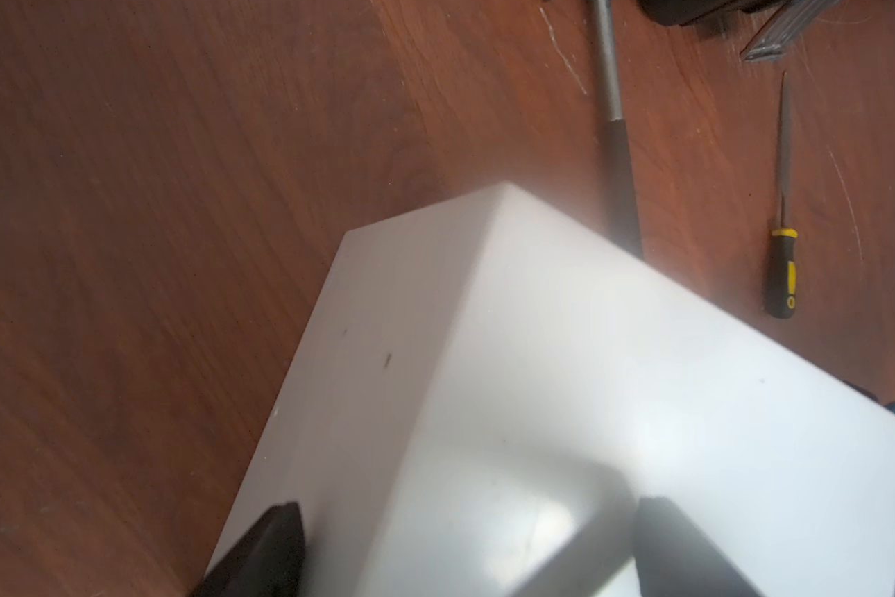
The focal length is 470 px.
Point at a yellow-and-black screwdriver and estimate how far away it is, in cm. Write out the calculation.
Location: (780, 279)
Endpoints: (779, 318), (785, 74)
Apparent size = √((785 − 779)² + (318 − 74)²) = 244 px
True size ≈ 16.8 cm
Depth = focal length × true size ÷ apparent size = 470 × 16.8 ÷ 244 = 32.4 cm
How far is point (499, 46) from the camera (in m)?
0.245
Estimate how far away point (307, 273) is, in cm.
20.2
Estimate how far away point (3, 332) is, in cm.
16.0
